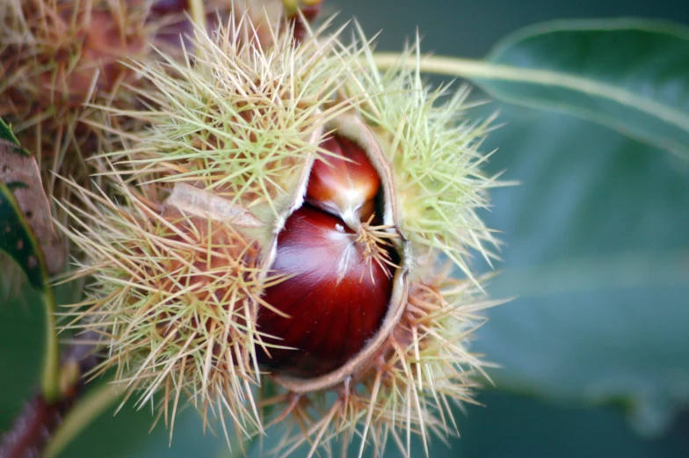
Query: The green stem located at (50, 351) from the brown chestnut nut located at (322, 296), distance? Round it.
Result: 5 centimeters.
Query: How far back from the lens is the brown chestnut nut located at (322, 296)? Round it.
Result: 14 centimeters.
Query: The green stem located at (50, 351) length? Round it.
Result: 2 centimeters.
